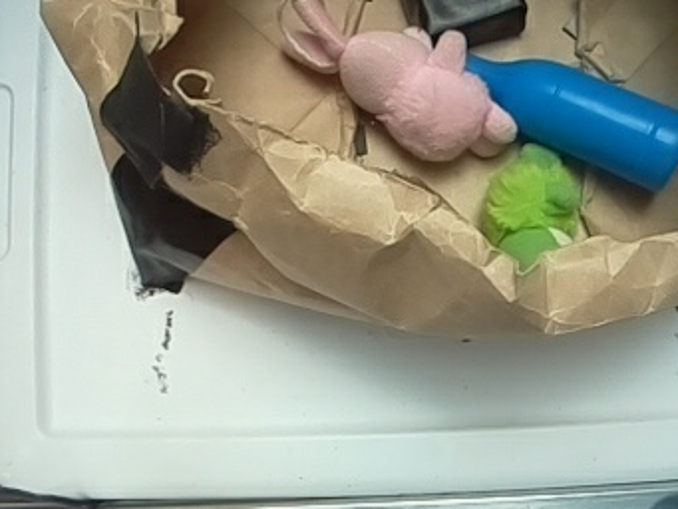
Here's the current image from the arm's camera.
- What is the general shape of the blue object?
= Cylindrical, narrowing towards one end
- Tell me the distance from the viewpoint to the green plush toy at column 531, row 199. Use inches. Leave out the unit.
= 10.9
- How far does the camera sit from the surface at column 428, row 68? Use inches. Leave out the unit.
= 11.3
- How far is the brown paper bin at column 354, row 217 from me, looking through this camera? Use inches. Leave out the unit.
= 7.9
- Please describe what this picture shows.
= A crumpled brown paper container patched with black tape rests on a white surface and holds a pink plush toy, a green plush toy, a blue bottle and a black object.
- What depth would a depth sensor at the camera report for the surface at column 370, row 148? Use inches. Leave out the unit.
= 12.1
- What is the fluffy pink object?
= A plush toy
